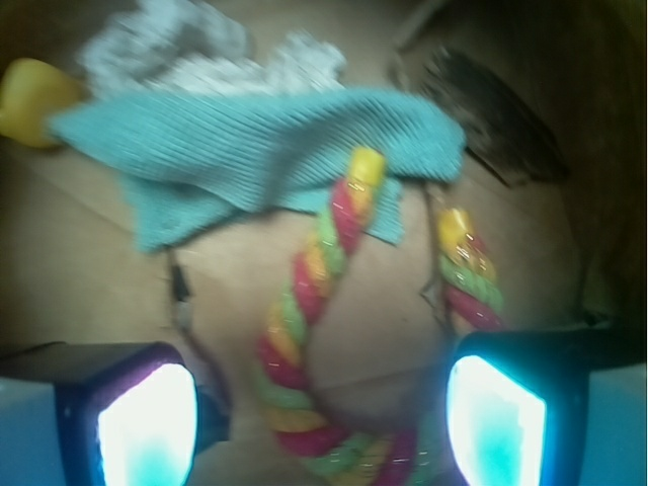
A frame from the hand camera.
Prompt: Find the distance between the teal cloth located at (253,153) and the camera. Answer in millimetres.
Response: 96 millimetres

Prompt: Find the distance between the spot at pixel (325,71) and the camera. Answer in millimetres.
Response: 103 millimetres

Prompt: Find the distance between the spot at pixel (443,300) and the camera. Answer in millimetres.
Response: 129 millimetres

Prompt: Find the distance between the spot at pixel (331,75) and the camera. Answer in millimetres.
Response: 104 millimetres

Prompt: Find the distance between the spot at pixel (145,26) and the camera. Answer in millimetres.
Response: 99 millimetres

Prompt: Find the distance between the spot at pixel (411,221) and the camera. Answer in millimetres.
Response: 131 millimetres

